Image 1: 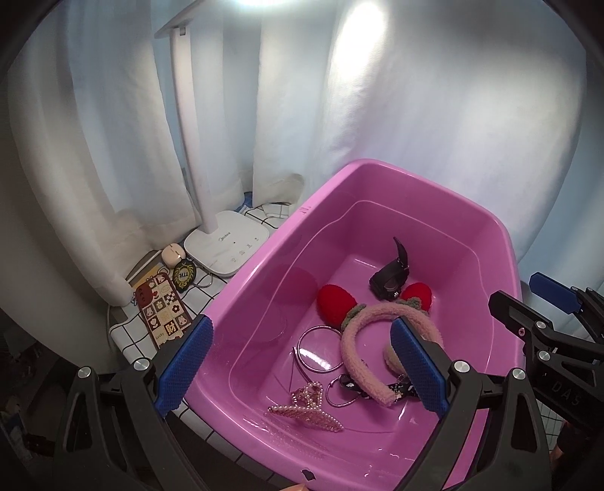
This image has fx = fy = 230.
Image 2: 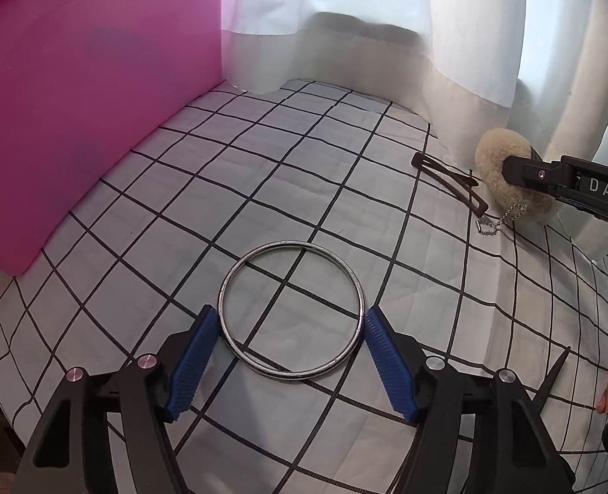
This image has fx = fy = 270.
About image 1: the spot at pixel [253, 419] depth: 13 cm
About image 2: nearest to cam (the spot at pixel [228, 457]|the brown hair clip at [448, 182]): The spot at pixel [228, 457]
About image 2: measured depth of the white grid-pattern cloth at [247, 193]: 16 cm
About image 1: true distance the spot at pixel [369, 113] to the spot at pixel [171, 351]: 29 cm
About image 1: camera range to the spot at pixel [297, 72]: 28 cm
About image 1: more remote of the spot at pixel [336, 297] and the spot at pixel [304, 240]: The spot at pixel [336, 297]
